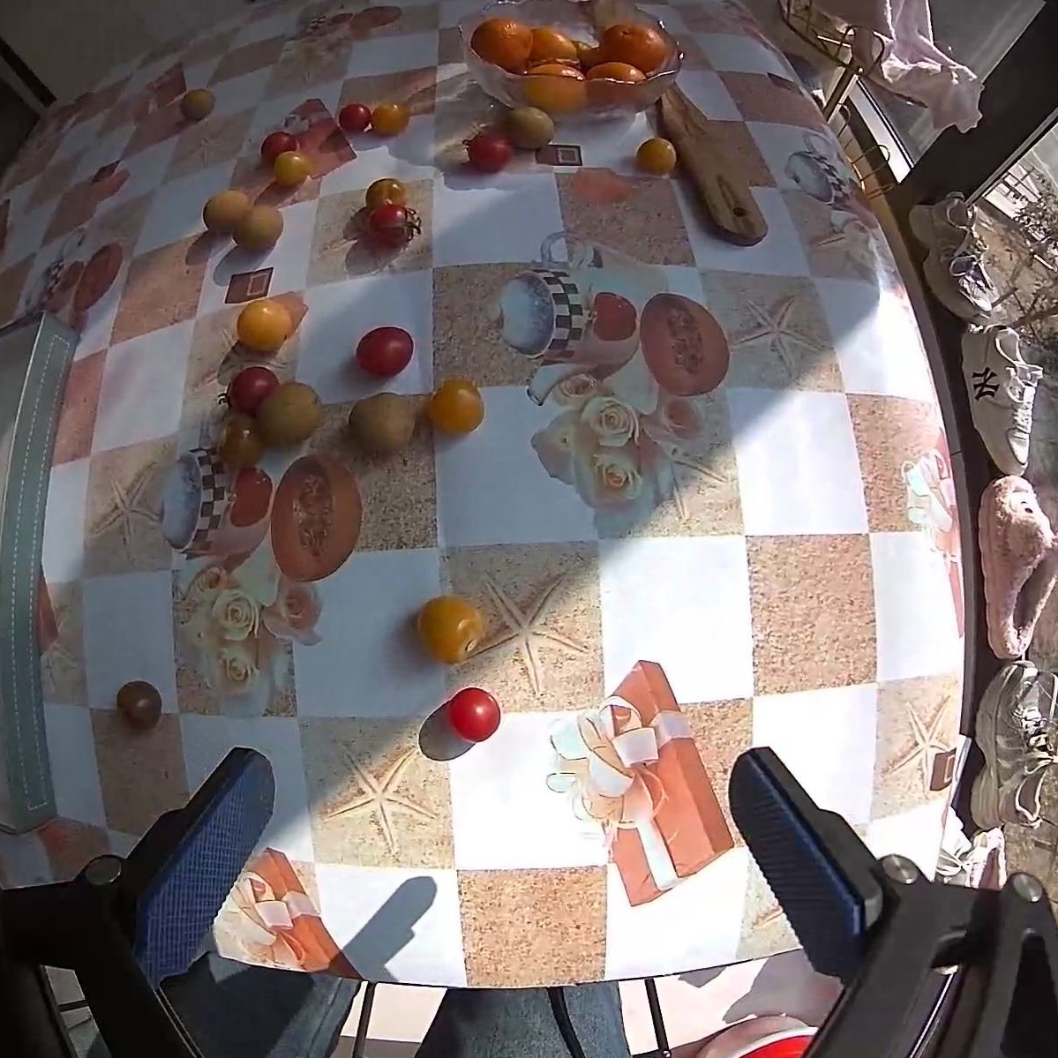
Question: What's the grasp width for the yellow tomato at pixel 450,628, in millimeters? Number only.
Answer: 25

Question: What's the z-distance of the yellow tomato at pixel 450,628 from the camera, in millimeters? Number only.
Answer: 192

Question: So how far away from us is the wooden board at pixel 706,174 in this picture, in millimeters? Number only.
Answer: 204

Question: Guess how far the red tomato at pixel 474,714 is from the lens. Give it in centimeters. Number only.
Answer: 19.3

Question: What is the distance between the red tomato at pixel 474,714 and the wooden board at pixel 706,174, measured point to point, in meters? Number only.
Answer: 0.289

